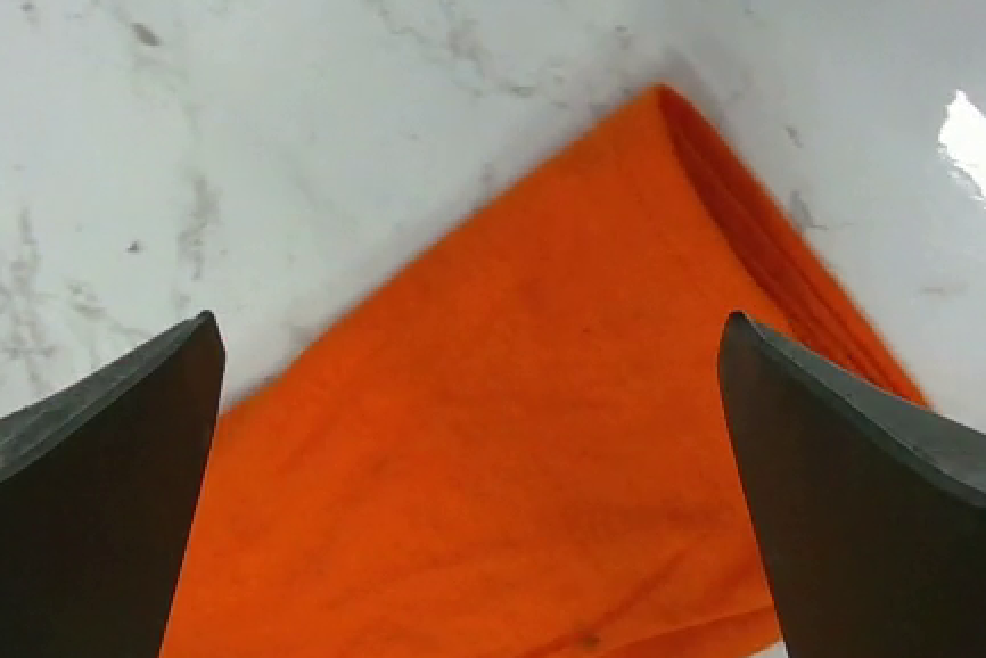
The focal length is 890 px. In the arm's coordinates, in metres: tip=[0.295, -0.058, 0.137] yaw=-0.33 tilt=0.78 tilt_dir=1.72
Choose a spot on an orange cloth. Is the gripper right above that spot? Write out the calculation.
Orange cloth: at (470, 545)
Where the gripper would land: (639, 215)
Error right in the picture ≈ -0.056 m
Error up in the picture ≈ -0.121 m
Picture right, in the arm's axes = (cos(yaw), sin(yaw)) = (cos(-0.33), sin(-0.33)) = (0.946, -0.324)
Picture up, in the arm's axes = (-sin(yaw), cos(yaw)) = (0.324, 0.946)
Move = error right × picture right + error up × picture up = -0.056 × (0.946, -0.324) + (-0.121) × (0.324, 0.946) = (-0.092, -0.096) m
Goal = tip + move = (0.295, -0.058) + (-0.092, -0.096) = (0.203, -0.154) m
Length of the move = √((-0.092)² + (-0.096)²) = 0.133 m
Lined up (within 0.02 m)? 0.133 ≥ 0.02, so no
